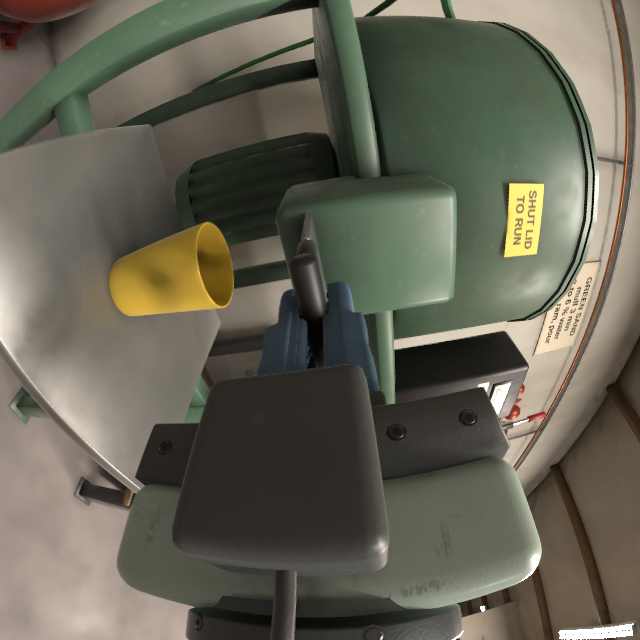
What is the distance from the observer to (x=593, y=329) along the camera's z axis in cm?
112.3

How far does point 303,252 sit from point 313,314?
1.04 inches

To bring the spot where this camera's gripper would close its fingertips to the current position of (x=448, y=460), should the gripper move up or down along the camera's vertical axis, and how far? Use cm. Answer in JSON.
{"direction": "down", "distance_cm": 3.6}

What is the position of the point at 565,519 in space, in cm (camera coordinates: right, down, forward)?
(244.5, 198.7, 184.5)

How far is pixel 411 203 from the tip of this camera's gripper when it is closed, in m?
0.09

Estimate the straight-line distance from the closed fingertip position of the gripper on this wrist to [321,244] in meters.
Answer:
0.05

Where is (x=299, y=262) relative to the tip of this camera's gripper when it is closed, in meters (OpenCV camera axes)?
(-0.007, -0.016, -0.042)

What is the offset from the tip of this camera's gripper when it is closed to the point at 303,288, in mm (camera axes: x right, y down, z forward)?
(-6, -6, -37)

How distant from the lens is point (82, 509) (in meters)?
0.57

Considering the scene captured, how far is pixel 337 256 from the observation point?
0.19 meters

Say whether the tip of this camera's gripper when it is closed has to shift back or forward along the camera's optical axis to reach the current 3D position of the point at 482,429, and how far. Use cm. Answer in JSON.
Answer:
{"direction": "back", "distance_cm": 9.8}

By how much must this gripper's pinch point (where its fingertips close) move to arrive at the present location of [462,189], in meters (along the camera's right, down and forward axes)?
(0.116, -0.100, 0.055)

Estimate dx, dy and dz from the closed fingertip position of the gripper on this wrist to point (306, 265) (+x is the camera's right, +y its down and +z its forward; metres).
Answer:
(-0.005, -0.015, -0.043)

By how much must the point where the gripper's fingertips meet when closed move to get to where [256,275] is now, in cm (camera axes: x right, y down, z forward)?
(-15.9, -10.5, 58.6)

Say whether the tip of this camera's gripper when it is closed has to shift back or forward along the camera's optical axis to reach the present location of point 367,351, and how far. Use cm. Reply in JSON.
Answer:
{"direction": "back", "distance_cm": 5.4}

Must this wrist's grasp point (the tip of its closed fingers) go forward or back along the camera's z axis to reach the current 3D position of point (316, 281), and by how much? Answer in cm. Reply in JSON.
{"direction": "back", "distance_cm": 3.8}

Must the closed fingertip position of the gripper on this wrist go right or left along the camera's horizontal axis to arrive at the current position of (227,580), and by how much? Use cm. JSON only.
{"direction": "left", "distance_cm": 1.7}

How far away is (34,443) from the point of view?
487mm
